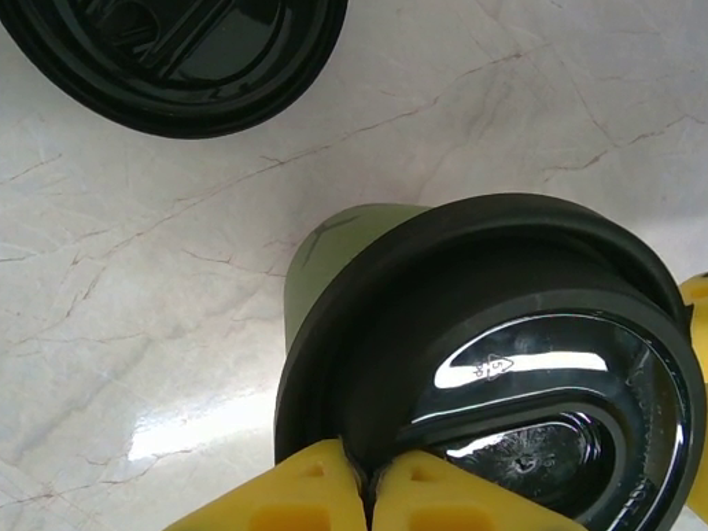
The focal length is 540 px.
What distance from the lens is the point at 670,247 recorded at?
23.2 centimetres

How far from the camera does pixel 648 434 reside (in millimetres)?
98

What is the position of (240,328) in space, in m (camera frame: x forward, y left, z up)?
(0.198, 0.041, -0.023)

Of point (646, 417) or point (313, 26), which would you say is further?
point (313, 26)

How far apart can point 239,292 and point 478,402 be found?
0.414 feet

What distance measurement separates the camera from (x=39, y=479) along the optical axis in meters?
0.195

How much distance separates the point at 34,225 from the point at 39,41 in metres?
0.066

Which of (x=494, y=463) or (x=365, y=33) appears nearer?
(x=494, y=463)

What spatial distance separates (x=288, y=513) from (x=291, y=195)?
13.4cm

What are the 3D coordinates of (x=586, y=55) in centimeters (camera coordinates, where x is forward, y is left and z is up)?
(20.2, -8.8, 8.0)

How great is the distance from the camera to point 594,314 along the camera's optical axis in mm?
85

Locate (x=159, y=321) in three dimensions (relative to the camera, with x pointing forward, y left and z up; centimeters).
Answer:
(19.1, 6.8, -2.0)

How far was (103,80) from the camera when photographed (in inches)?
5.36

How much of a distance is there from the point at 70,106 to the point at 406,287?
135mm

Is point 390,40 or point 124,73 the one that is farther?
point 390,40

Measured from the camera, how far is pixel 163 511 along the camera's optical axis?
20.9 cm

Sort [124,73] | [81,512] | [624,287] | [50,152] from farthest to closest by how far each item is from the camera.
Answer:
[81,512], [50,152], [124,73], [624,287]

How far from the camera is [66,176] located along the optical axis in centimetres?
17.3

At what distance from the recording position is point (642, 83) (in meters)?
0.210

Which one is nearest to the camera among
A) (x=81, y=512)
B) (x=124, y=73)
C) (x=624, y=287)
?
(x=624, y=287)

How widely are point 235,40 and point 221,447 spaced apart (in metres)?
0.146

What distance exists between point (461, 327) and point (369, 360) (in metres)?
0.017

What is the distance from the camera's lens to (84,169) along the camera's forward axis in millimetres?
174
